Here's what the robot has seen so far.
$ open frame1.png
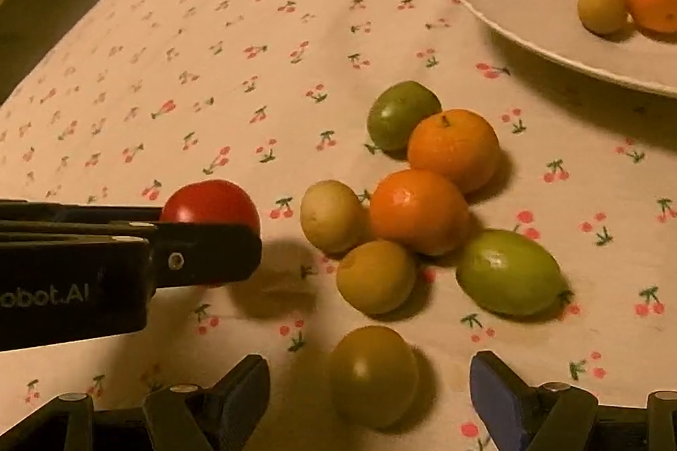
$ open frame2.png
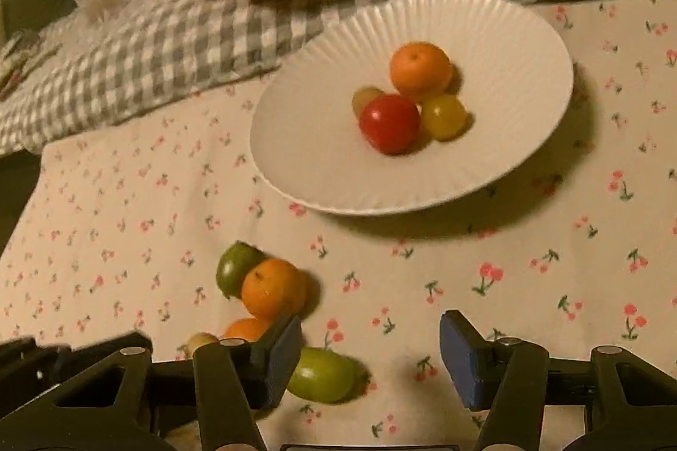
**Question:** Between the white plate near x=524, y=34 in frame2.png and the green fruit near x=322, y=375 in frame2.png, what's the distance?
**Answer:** 24.4 cm.

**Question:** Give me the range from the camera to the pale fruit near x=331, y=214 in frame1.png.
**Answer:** 18.9 cm.

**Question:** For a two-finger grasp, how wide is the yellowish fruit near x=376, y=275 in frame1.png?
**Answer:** 2.7 cm.

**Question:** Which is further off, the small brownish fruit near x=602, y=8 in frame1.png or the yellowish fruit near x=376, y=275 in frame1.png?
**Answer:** The small brownish fruit.

